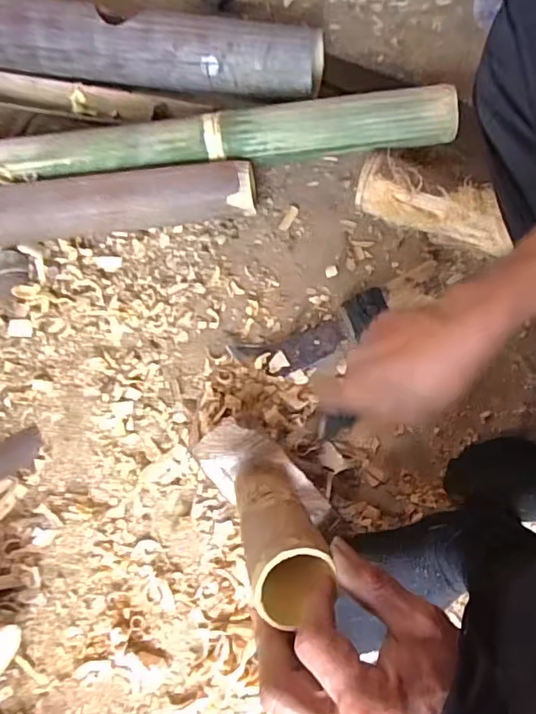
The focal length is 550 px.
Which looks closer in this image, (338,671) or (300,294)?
(338,671)

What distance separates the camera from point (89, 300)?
65.8cm

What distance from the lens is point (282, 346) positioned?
0.60m

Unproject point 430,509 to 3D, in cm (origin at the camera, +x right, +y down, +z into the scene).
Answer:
(16.7, 15.8, 52.0)

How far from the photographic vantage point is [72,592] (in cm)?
54.3

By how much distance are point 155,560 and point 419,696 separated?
1.166 ft

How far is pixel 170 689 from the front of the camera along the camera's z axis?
49.6 centimetres

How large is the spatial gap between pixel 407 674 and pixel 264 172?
576mm

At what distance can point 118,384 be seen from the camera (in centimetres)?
61.6

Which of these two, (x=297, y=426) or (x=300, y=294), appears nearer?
(x=297, y=426)

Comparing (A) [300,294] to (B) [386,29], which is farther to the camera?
(B) [386,29]

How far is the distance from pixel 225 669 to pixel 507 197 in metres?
0.51

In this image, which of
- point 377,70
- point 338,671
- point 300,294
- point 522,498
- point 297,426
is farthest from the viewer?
point 377,70

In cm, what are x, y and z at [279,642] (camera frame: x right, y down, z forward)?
(0.8, 16.3, 29.0)

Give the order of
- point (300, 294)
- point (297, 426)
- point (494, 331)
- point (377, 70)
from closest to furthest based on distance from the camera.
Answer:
point (494, 331)
point (297, 426)
point (300, 294)
point (377, 70)

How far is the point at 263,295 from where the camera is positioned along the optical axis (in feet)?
2.10

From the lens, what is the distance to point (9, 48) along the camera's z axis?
2.417 ft

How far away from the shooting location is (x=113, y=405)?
0.61 m

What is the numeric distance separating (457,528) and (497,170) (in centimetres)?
32.1

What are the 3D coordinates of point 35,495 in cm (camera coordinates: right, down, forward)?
(-23.0, 15.0, 58.2)

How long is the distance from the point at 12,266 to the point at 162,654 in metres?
0.45

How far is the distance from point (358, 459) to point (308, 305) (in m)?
0.19

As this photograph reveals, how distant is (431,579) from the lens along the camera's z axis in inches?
16.48
